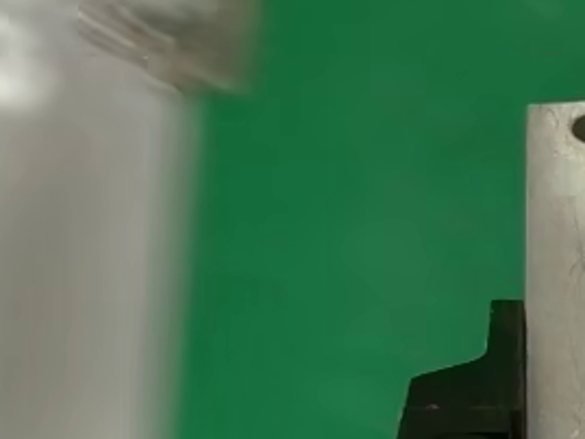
How far does pixel (431, 70) lie from the point of view of this shot?
[A] 3.4 in
[B] 6.7 in
[C] 13.3 in
[C]

Give me the depth of pixel (312, 264).
[A] 3.6 in
[B] 8.4 in
[C] 12.8 in
[D] 5.5 in
[C]

How far away does pixel (399, 27) sit from the point where this was shot?
[A] 7.4 in
[B] 14.0 in
[B]

How far off is pixel (431, 70) from pixel (114, 392)?
[A] 14.7 in
[B] 6.2 in
[C] 9.5 in
[B]

At what distance from the camera does pixel (3, 407) appear?
[A] 14.4 in
[B] 29.0 in
[A]

distance camera pixel (114, 392)
[A] 35.7 in
[B] 21.9 in
[C] 13.5 in
[D] 8.3 in
[C]

